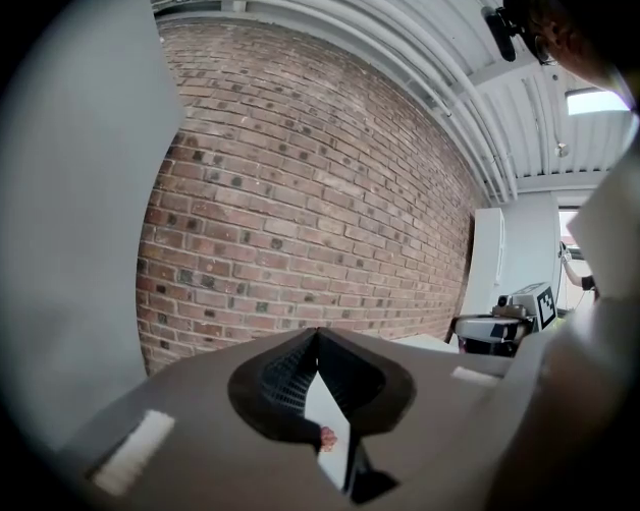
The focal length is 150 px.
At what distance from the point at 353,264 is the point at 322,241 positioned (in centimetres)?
17.3

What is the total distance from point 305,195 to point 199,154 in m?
0.412

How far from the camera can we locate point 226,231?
456mm

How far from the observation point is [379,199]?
0.683 metres

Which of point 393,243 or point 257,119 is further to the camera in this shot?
point 393,243

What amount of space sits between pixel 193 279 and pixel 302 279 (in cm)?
38.3

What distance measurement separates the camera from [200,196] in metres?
0.410

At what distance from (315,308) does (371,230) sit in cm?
42.3

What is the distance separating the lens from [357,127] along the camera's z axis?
0.609m

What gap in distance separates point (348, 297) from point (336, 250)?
0.711ft

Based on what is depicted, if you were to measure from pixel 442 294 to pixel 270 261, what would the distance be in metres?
1.300

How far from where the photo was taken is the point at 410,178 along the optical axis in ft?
2.517

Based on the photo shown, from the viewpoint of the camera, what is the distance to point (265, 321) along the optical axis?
1.734ft

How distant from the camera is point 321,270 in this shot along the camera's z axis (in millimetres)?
597

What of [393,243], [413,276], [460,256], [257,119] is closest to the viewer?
[257,119]

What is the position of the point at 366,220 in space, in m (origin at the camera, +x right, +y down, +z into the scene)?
(0.207, -0.157, 0.662)

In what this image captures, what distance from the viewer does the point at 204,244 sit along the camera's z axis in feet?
1.412

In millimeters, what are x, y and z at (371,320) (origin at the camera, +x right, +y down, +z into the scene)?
(262, 330, 730)

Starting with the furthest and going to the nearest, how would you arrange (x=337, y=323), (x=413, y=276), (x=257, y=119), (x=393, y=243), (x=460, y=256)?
1. (x=460, y=256)
2. (x=413, y=276)
3. (x=393, y=243)
4. (x=337, y=323)
5. (x=257, y=119)

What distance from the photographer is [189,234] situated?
0.407 metres

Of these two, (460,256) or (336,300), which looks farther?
(460,256)

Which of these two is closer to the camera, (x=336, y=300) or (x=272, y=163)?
(x=272, y=163)

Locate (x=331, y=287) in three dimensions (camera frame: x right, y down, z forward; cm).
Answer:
(4.8, 13.2, 62.2)
